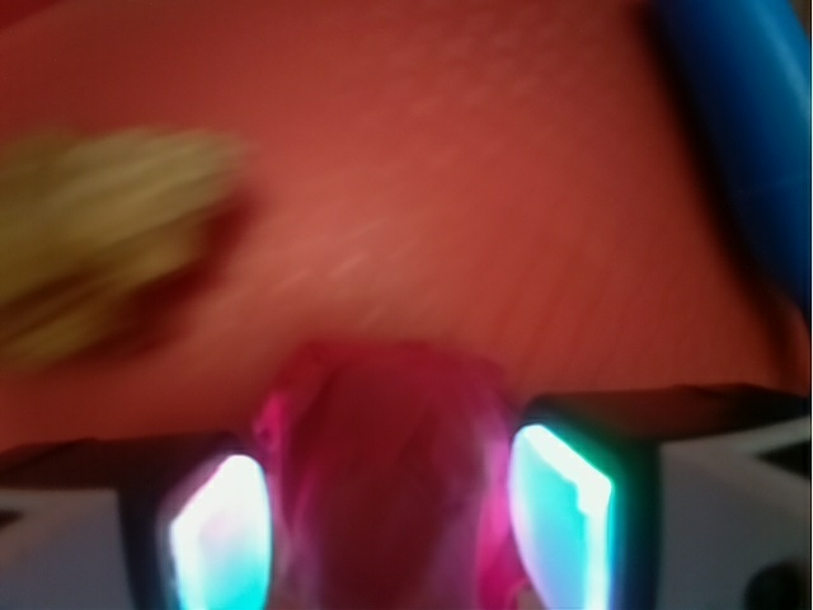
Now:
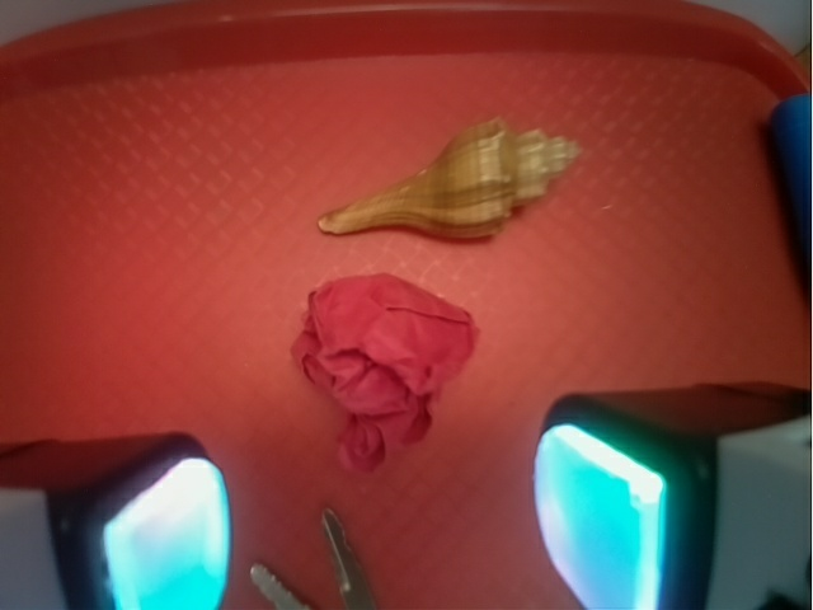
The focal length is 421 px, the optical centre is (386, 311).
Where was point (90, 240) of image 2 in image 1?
out of view
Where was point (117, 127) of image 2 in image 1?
out of view
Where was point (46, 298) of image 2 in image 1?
out of view
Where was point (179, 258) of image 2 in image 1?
out of view
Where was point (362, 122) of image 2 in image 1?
out of view
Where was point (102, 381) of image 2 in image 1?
out of view
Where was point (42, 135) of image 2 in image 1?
out of view
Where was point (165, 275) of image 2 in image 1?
out of view
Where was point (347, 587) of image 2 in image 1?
out of view
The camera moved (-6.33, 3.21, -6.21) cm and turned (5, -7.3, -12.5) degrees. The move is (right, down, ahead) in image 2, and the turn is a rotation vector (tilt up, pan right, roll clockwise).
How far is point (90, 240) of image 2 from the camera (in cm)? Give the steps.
In image 1: out of view, so can't triangulate
Estimated depth ~ 14.6 cm
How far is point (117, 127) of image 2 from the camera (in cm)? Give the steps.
In image 1: out of view, so can't triangulate
Estimated depth ~ 15.1 cm
